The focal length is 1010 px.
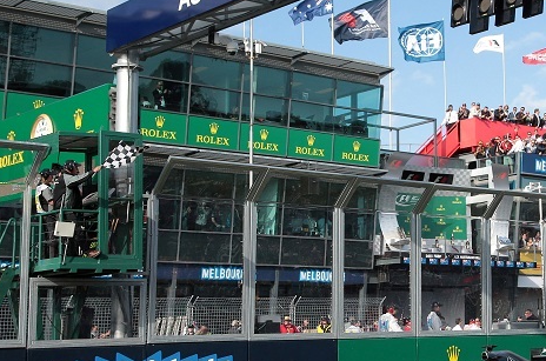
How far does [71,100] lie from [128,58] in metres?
1.56

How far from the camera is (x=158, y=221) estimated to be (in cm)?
1620

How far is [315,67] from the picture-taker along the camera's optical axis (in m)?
37.0

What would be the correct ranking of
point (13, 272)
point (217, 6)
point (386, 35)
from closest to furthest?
1. point (13, 272)
2. point (217, 6)
3. point (386, 35)

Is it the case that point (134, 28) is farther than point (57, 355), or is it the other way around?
point (134, 28)

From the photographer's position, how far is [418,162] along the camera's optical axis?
3952 centimetres

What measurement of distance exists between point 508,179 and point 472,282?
19.4m

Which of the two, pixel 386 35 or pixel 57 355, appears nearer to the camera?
pixel 57 355

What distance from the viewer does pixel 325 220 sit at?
18013 millimetres

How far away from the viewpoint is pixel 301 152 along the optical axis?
120 ft

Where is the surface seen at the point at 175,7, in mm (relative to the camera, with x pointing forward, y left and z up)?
(18693, 1799, 3205)

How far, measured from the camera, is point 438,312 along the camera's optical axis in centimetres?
1961

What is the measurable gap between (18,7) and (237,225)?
15.1 m

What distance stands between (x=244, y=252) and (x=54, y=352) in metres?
3.72

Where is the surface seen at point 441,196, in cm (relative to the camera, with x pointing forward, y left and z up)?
(1956, -328, -32)

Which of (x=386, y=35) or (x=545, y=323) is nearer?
(x=545, y=323)

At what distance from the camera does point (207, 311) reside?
16.6 m

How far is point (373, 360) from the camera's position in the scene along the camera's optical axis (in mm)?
18435

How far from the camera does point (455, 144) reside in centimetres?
4273

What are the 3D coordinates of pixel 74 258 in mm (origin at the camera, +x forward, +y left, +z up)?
(14727, 2907, -1138)

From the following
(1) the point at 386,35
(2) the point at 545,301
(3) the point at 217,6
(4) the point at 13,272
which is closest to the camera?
(4) the point at 13,272

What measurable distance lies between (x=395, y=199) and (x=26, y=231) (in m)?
7.09

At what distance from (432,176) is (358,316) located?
58.1 ft
